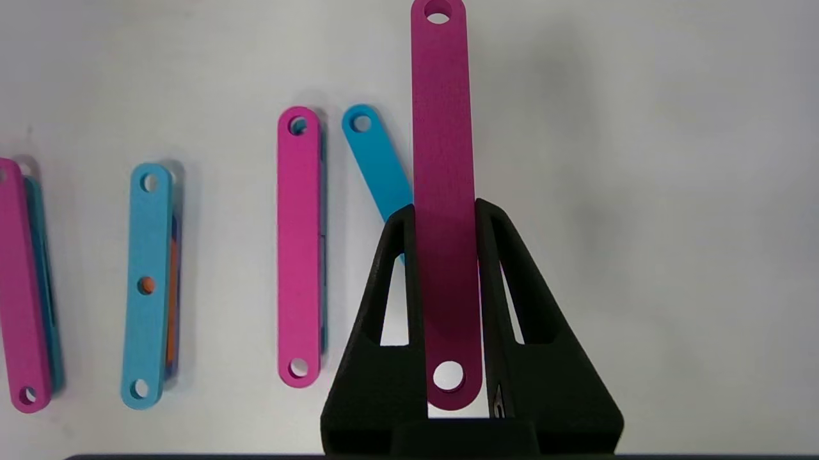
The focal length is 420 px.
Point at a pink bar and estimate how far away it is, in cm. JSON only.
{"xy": [443, 160], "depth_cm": 13.0}
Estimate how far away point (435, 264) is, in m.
0.13
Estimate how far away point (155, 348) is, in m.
0.20
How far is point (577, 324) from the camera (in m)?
0.19
